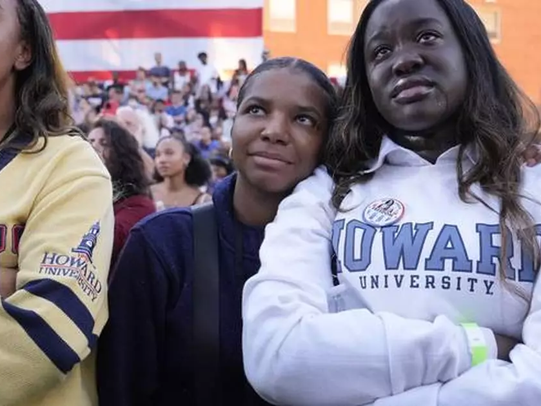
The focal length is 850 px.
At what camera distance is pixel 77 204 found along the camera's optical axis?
199cm

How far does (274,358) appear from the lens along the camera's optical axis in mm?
1752

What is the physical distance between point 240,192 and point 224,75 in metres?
5.92

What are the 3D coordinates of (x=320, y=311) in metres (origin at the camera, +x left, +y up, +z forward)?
(-0.11, -0.23, 1.83)

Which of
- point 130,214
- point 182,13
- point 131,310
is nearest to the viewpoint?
point 131,310

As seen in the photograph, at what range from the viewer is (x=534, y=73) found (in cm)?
1177

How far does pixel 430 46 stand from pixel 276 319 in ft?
2.41

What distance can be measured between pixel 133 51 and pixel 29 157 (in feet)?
16.9

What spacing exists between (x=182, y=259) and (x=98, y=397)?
40 cm

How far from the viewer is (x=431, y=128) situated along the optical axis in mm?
2049

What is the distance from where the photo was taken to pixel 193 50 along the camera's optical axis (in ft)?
23.2

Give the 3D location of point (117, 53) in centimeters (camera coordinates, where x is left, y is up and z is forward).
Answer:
(129, 126, 707)

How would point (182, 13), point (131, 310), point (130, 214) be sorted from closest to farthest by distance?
point (131, 310) < point (130, 214) < point (182, 13)

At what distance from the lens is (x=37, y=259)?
187 cm

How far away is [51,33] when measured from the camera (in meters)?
2.29

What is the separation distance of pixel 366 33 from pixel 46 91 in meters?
0.85

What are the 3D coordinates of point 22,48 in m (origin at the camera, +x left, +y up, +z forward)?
(0.65, 0.40, 2.19)

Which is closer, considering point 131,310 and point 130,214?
point 131,310

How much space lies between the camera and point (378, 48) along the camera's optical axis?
205 centimetres

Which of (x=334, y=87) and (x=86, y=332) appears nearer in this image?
(x=86, y=332)

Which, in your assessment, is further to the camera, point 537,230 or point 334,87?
point 334,87

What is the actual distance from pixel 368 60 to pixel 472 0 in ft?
26.0

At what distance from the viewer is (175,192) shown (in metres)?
6.56
